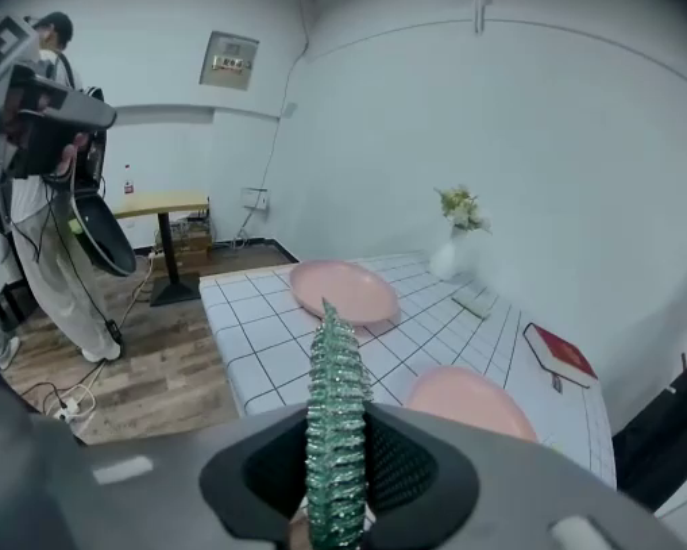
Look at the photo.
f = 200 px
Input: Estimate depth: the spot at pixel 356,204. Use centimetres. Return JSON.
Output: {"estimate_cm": 137.9}
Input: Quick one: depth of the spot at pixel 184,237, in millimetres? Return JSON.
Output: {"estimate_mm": 1639}
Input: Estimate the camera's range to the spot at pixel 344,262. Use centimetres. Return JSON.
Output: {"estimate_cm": 54.2}
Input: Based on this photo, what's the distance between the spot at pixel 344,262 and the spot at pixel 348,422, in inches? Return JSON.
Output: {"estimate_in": 18.9}
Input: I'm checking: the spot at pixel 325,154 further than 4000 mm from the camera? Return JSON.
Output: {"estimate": false}
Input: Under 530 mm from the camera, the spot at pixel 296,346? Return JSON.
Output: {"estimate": true}
